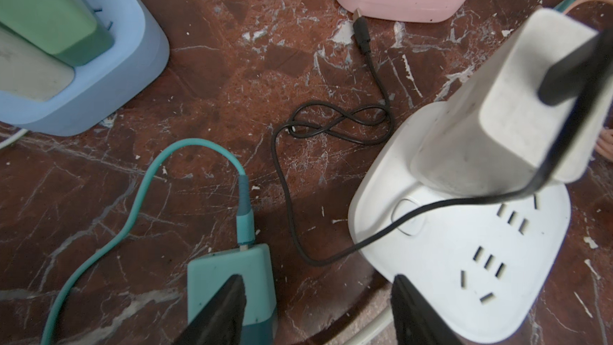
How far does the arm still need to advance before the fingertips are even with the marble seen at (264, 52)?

The approach-axis offset between the TCP and the marble seen at (264, 52) is 12.2 cm.

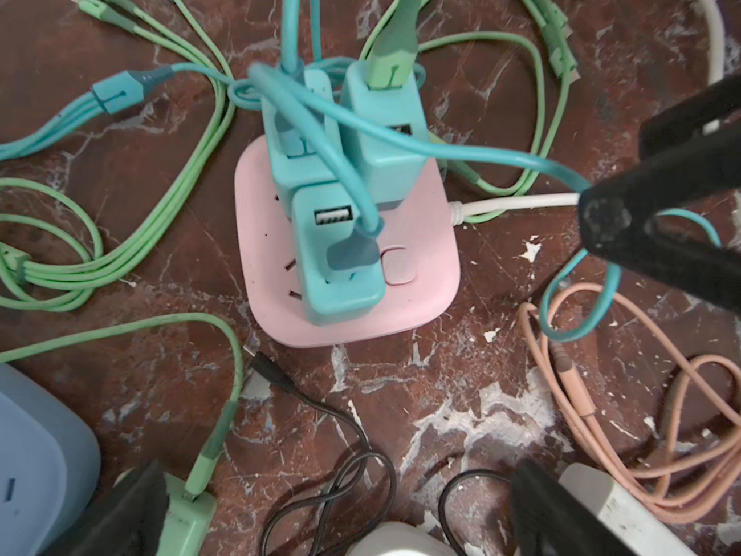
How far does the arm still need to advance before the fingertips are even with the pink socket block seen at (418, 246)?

The approach-axis offset between the TCP and the pink socket block seen at (418, 246) is 9.8 cm.

